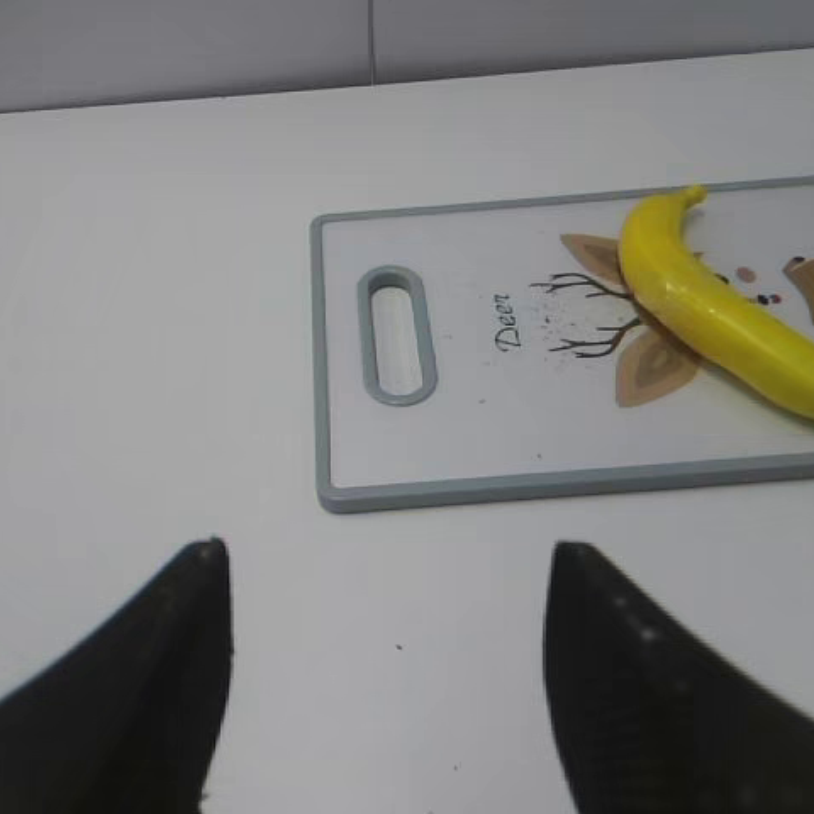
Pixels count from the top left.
What's the approach-axis offset to the cutting board seen at (494, 368) from the fingertips?
Answer:
about 332 mm
How far to the left or right of where the gripper is pointing is the cutting board seen at (494, 368)?
Answer:
62 mm to the right
